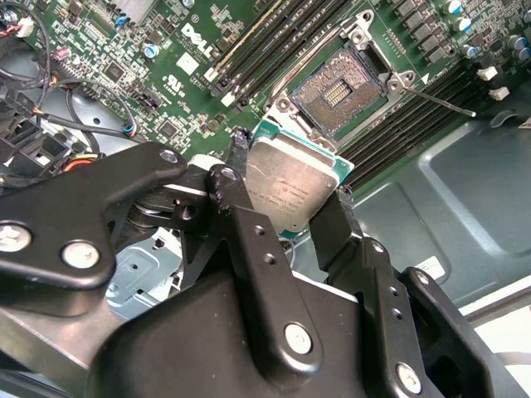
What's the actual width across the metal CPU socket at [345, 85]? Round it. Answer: 6 cm, roughly.
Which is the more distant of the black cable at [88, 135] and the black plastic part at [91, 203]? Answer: the black cable
